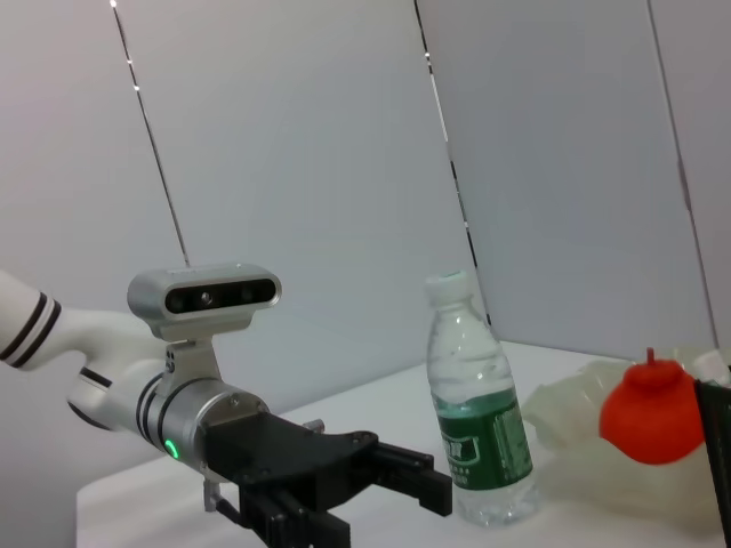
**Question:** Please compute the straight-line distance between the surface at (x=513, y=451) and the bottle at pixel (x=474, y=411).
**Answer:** About 41 mm.

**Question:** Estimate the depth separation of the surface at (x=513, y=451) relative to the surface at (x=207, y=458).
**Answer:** Around 76 mm, I think.

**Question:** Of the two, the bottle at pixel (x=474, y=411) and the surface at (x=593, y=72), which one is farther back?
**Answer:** The surface at (x=593, y=72) is the more distant one.

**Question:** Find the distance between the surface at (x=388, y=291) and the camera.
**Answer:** It's about 991 mm away.

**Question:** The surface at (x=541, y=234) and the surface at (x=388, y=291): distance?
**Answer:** I'd say 234 mm.

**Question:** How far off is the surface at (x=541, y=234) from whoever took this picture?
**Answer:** Looks like 878 mm.

